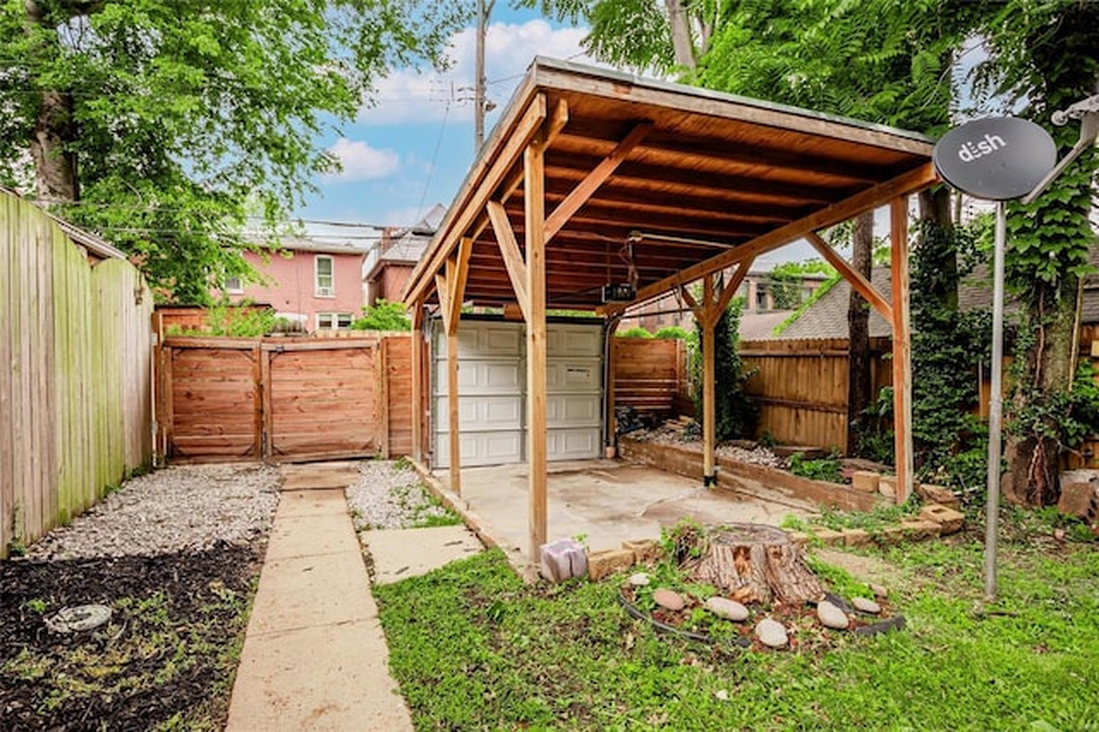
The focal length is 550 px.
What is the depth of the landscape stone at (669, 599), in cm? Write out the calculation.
Endpoints: (652, 592), (686, 604)
Actual size ≈ 16.7 cm
Size in the image = √((686 - 652)² + (604 - 592)²) = 36 px
Depth = focal length × actual size / size in the image = 550 × 16.7 / 36 = 255.1 cm
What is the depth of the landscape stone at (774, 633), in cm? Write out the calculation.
Endpoints: (754, 633), (787, 633)
Actual size ≈ 14.0 cm
Size in the image = 787 - 754 = 33 px
Depth = focal length × actual size / size in the image = 550 × 14.0 / 33 = 233.3 cm
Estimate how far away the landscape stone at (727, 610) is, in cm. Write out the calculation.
Endpoints: (705, 602), (749, 616)
Actual size ≈ 20.8 cm
Size in the image = √((749 - 705)² + (616 - 602)²) = 46 px
Depth = focal length × actual size / size in the image = 550 × 20.8 / 46 = 248.7 cm
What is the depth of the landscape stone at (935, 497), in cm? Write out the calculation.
Endpoints: (916, 491), (959, 500)
Actual size ≈ 33.4 cm
Size in the image = √((959 - 916)² + (500 - 491)²) = 44 px
Depth = focal length × actual size / size in the image = 550 × 33.4 / 44 = 417.5 cm
